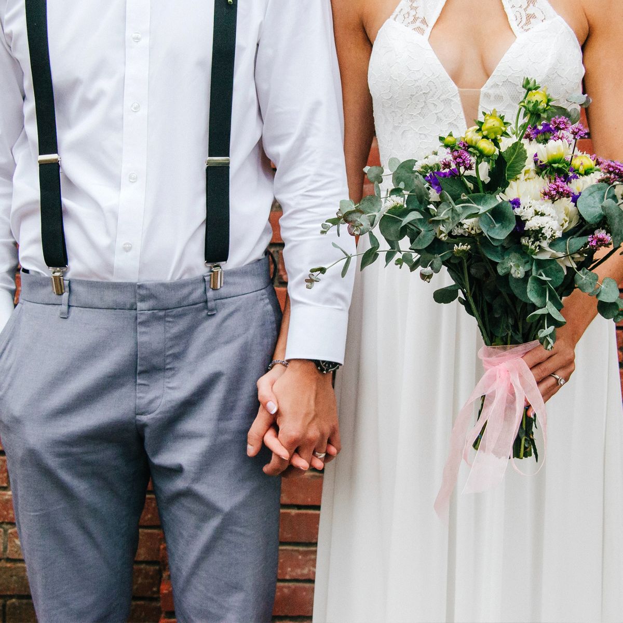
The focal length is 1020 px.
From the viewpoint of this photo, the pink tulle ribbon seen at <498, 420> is 1.402m away.
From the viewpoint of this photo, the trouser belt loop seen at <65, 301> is 1.467m away.
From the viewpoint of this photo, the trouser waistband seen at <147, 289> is 1.453m away.
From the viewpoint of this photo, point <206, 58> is 1.446m away.
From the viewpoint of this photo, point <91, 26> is 1.439m away.
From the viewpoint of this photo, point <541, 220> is 1.267m away.
